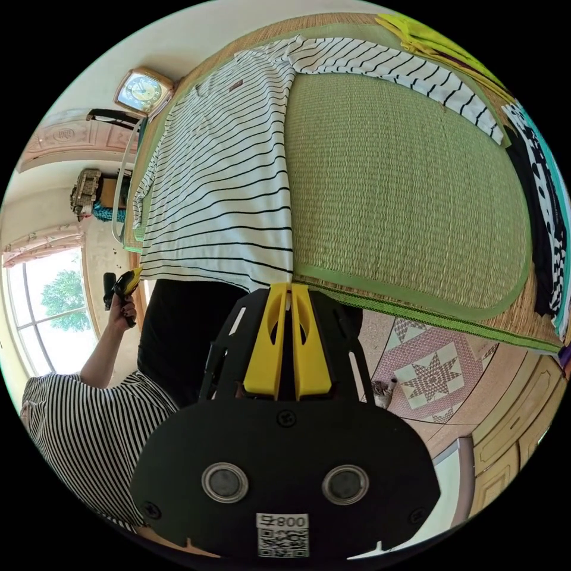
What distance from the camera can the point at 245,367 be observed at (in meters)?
0.066

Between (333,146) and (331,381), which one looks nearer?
(331,381)

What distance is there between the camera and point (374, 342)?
0.748 metres

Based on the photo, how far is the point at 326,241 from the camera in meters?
0.181

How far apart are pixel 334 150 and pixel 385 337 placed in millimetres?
802

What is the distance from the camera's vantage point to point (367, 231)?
0.159 meters

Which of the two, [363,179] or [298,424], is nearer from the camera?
[298,424]

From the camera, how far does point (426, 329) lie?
60.1 cm

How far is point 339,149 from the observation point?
156 mm

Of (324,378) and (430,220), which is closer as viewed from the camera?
(324,378)

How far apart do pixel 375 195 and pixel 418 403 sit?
111.2 centimetres

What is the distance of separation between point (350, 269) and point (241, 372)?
15.1cm

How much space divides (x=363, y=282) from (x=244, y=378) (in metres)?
0.152

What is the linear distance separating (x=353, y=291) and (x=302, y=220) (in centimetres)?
10.2

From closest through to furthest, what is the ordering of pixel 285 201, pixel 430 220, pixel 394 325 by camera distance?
pixel 430 220, pixel 285 201, pixel 394 325

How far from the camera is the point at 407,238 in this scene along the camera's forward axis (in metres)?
0.142

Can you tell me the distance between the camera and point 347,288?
0.580 feet

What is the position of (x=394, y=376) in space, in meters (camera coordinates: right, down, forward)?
(0.567, 0.450, 0.710)

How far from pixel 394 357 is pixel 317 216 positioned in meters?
0.835

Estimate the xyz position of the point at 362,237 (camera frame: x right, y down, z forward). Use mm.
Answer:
(79, -57, 162)

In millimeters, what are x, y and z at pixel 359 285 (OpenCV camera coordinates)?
(78, -6, 170)

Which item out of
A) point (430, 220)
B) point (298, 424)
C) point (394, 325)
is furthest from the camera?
point (394, 325)

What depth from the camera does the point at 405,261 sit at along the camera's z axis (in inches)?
5.75
